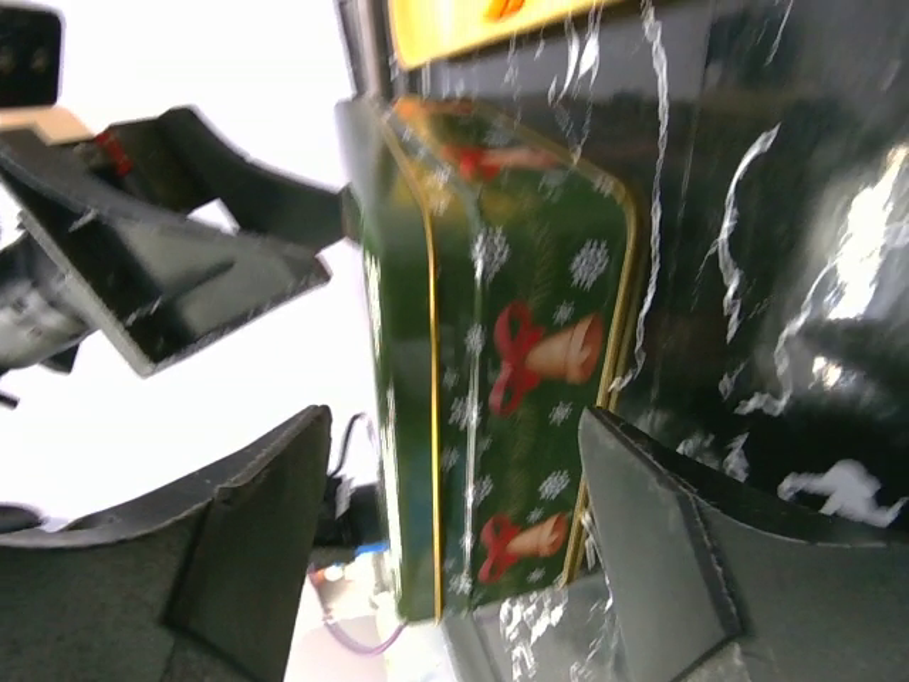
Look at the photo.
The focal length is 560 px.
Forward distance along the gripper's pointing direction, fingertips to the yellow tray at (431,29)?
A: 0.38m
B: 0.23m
B
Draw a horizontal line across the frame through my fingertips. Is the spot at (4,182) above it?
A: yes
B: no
A
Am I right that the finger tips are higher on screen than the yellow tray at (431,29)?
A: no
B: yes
A
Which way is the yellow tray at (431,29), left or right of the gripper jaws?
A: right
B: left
B
